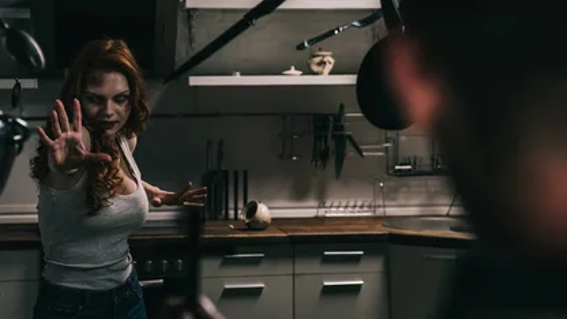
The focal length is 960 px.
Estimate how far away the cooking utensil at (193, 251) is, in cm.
102.1
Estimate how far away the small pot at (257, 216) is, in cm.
399.4
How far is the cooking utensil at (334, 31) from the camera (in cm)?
157.1
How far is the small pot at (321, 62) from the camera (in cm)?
424.2
